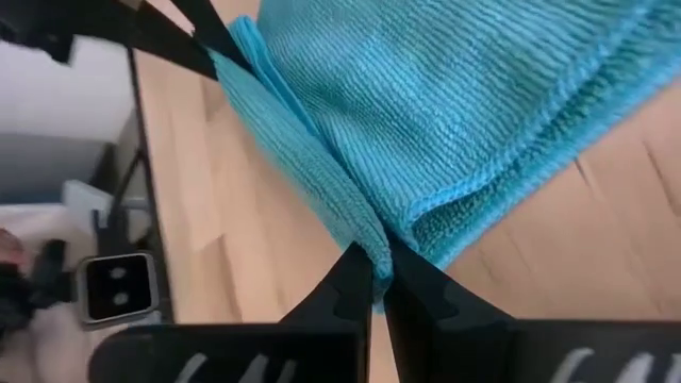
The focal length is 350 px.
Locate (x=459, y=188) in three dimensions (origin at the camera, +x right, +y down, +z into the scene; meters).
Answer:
(0.036, -0.001, 0.108)

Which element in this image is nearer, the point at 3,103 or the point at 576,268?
the point at 576,268

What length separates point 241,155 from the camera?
0.179m

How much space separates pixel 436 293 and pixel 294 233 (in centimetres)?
9.1

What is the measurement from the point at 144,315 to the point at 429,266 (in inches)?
9.45

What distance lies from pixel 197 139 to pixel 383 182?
0.143 m

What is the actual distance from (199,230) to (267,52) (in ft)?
0.371

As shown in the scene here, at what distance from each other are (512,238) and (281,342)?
7.8 centimetres

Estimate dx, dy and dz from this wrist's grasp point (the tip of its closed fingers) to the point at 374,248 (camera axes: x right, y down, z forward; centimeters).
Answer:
(-0.2, -0.3, -1.4)

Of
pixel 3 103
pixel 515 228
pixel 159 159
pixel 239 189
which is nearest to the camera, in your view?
pixel 515 228

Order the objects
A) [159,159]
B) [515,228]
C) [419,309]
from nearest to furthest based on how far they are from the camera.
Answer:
1. [419,309]
2. [515,228]
3. [159,159]

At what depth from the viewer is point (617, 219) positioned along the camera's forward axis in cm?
7.8

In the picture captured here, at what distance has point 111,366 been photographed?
3.6 cm

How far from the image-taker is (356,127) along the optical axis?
134 mm

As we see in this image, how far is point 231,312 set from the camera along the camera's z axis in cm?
18.3

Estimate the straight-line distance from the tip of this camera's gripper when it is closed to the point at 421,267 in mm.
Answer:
29

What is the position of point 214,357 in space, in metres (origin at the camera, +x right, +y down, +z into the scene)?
(-0.014, 0.017, 0.036)

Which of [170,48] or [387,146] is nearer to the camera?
[387,146]

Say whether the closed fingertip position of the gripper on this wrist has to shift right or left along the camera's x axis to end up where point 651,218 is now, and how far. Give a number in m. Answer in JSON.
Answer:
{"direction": "right", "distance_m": 0.055}

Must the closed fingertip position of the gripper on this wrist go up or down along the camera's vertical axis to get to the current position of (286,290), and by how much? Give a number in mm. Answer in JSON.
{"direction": "down", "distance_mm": 25}

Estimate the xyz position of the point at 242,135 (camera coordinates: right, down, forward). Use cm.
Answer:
(-5.3, -3.0, 17.9)

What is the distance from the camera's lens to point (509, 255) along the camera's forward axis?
0.308ft

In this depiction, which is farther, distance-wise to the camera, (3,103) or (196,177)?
(3,103)

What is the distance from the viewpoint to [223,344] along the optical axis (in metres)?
0.036

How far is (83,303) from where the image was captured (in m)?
0.227

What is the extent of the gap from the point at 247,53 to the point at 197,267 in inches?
5.07

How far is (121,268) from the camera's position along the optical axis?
24.7 centimetres
